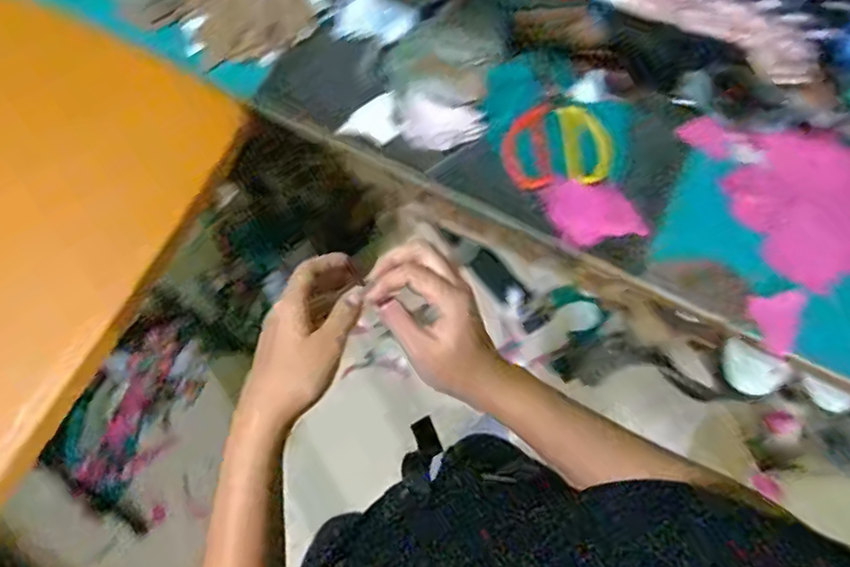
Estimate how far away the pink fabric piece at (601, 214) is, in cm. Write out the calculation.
Edges: (546, 215), (641, 216)
True size: about 11.6 cm
Size in pixels = sqrt((641 - 546)^2 + (216 - 215)^2) = 95 px
Focal length: about 630 px
Depth = focal length * true size / size in pixels = 630 * 11.6 / 95 = 76.9 cm
